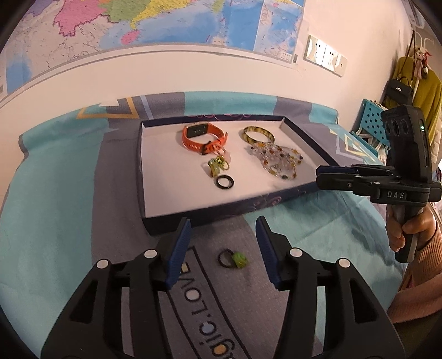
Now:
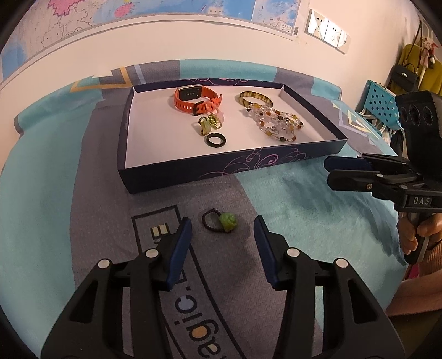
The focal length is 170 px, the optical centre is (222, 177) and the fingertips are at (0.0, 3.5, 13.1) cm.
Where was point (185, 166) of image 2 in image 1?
[202, 213]
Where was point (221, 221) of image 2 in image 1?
[234, 259]
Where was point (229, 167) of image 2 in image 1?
[239, 211]
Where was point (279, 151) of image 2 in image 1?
[282, 194]
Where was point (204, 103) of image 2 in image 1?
[212, 144]
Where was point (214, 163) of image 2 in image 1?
[226, 208]
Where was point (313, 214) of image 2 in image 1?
[312, 246]
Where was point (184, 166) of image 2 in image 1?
[201, 214]
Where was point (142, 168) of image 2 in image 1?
[164, 217]
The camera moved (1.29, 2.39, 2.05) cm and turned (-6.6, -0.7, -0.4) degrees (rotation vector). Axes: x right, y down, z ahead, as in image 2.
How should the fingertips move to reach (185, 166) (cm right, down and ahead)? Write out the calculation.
Same point in image 1: (202, 213)
Lens distortion: small
Without the rotation = (202, 213) rotated by (6.6, 0.7, 0.4) degrees = (204, 193)
Disparity in y = 193 - 166 = 27 px
Pixels from centre = 193 - 177 = 16 px
Depth = (focal length × move down - pixels from centre × move ahead) / disparity = (170 × 2.39 - 16 × 2.05) / 27 = (406.3 - 32.8) / 27 = 373.5 / 27 = 13.8 cm
Right of the camera = (x - centre x) × depth / focal length = (185 - 222) × 13.8 / 170 = -3.0 cm
Down from the camera = (y - centre y) × depth / focal length = (166 - 177) × 13.8 / 170 = -0.9 cm
From the fingertips = (right, down, depth) - fingertips = (-3.0, -0.9, 13.8) - (0.0, 3.5, 13.1) = (-3.0, -4.4, 0.7) cm
Would closing now pinch that exact spot? no
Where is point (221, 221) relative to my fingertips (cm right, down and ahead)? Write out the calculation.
Same point in image 1: (234, 259)
Lens distortion: too large to triangulate
Depth by eye ≈ 12.6 cm
Right of the camera = (x - centre x) × depth / focal length = (221 - 222) × 12.6 / 170 = -0.1 cm
Down from the camera = (y - centre y) × depth / focal length = (221 - 177) × 12.6 / 170 = 3.3 cm
From the fingertips = (right, down, depth) - fingertips = (-0.1, 3.3, 12.6) - (0.0, 3.5, 13.1) = (-0.1, -0.2, -0.5) cm
Would closing now pinch that exact spot? yes
